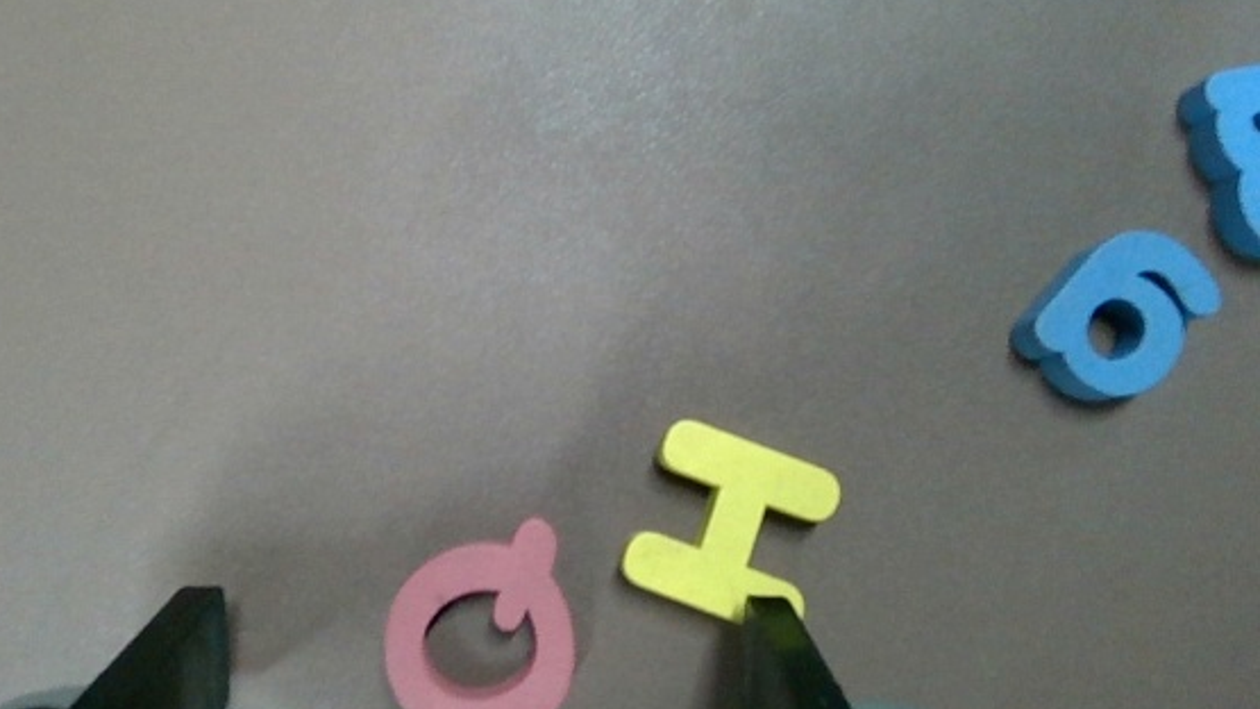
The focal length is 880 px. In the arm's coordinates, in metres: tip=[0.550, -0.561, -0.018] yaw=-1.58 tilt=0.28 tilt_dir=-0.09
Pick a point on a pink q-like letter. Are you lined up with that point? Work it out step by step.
Pink q-like letter: pixel (477, 637)
Where the gripper would land: (485, 638)
Error right in the image ≈ 0.000 m
Error up in the image ≈ 0.002 m
Image right, in the arm's axes = (cos(yaw), sin(yaw)) = (cos(-1.58), sin(-1.58)) = (-0.009, -1.000)
Image up, in the arm's axes = (-sin(yaw), cos(yaw)) = (1.000, -0.009)
Move = error right · image right + error up · image up = 0.000 · (-0.009, -1.000) + 0.002 · (1.000, -0.009) = (0.002, 0.000) m
Goal = tip + move = (0.550, -0.561) + (0.002, 0.000) = (0.552, -0.561) m
Distance to move = √(0.002² + 0.000²) = 0.002 m
Lined up (within 0.02 m)? 0.002 < 0.02, so yes
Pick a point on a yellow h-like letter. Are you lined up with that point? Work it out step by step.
Yellow h-like letter: pixel (732, 521)
Where the gripper would land: (485, 638)
Error right in the image ≈ 0.044 m
Error up in the image ≈ 0.021 m
Image right, in the arm's axes = (cos(yaw), sin(yaw)) = (cos(-1.58), sin(-1.58)) = (-0.009, -1.000)
Image up, in the arm's axes = (-sin(yaw), cos(yaw)) = (1.000, -0.009)
Move = error right · image right + error up · image up = 0.044 · (-0.009, -1.000) + 0.021 · (1.000, -0.009) = (0.021, -0.044) m
Goal = tip + move = (0.550, -0.561) + (0.021, -0.044) = (0.571, -0.605) m
Distance to move = √(0.021² + (-0.044)²) = 0.049 m
Lined up (within 0.02 m)? 0.049 ≥ 0.02, so no
